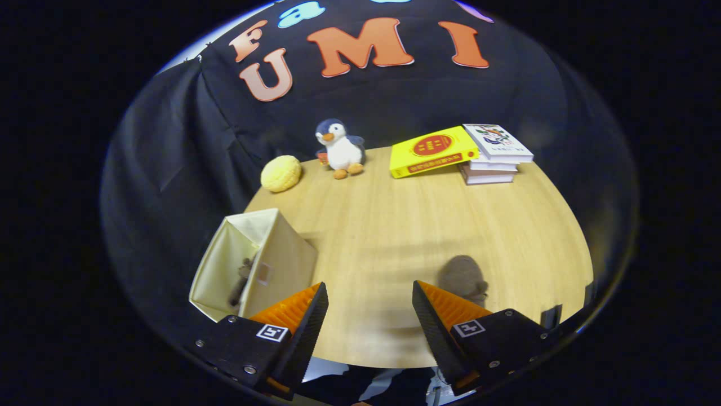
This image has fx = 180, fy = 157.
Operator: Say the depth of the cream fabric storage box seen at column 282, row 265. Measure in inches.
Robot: 11.0 in
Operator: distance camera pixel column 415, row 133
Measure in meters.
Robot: 0.694 m
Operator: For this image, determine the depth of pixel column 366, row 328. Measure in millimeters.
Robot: 271 mm
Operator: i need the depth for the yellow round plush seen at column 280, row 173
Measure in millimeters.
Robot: 597 mm
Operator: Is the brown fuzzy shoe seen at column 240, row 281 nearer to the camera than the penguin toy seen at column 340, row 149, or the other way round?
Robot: the brown fuzzy shoe
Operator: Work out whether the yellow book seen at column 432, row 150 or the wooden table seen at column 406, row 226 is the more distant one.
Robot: the yellow book
